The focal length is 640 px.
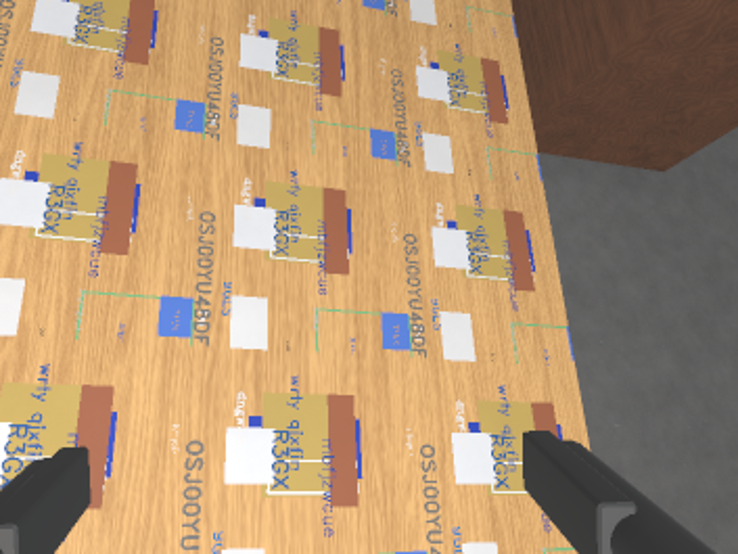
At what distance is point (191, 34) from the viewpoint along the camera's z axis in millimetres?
534

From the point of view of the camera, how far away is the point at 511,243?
1.910 feet

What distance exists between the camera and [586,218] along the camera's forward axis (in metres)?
1.496

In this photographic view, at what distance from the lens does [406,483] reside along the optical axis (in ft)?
1.551

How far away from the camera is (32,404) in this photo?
39.6 centimetres

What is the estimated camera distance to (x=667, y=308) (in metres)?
1.490

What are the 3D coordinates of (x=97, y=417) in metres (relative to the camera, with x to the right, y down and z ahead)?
(-0.180, 0.092, 0.408)

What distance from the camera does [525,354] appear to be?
0.548 m

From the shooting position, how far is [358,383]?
0.484m

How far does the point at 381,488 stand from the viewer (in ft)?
1.525
